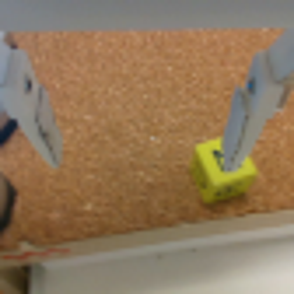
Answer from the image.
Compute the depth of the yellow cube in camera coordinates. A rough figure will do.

26 cm.

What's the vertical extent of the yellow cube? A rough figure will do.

3 cm.

